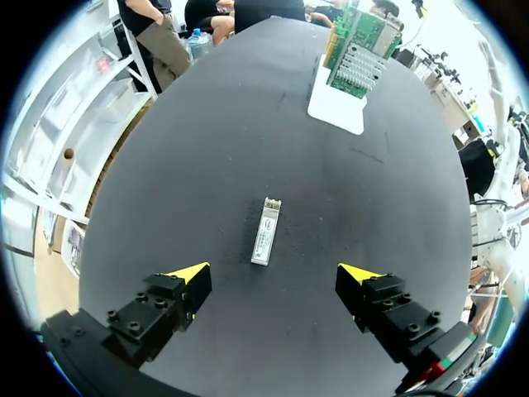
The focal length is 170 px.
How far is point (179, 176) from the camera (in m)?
0.155
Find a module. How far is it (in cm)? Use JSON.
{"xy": [266, 230], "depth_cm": 14.3}
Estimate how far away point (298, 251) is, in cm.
14.9
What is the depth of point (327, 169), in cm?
17.7
